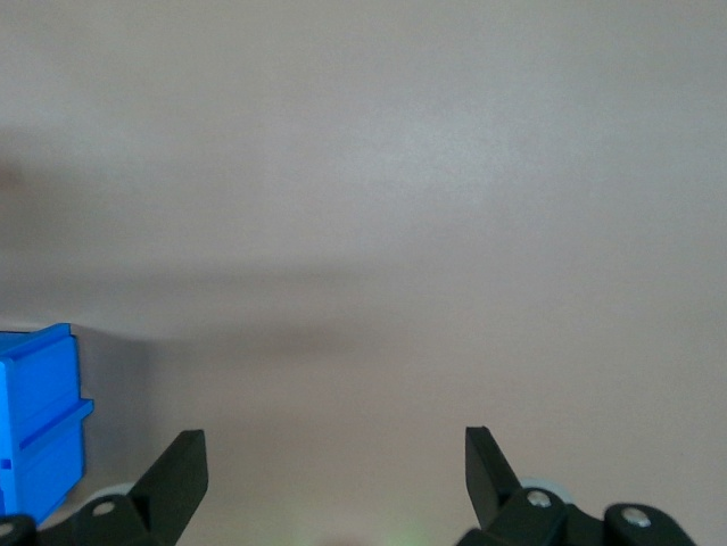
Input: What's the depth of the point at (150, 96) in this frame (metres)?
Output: 0.584 metres
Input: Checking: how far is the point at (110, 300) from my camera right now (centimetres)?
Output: 63.3 centimetres
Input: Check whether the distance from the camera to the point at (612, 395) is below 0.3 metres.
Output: No
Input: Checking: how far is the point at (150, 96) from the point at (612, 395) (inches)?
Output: 30.4 inches
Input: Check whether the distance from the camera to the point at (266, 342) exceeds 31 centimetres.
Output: Yes
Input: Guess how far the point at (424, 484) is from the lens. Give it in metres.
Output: 0.669 metres
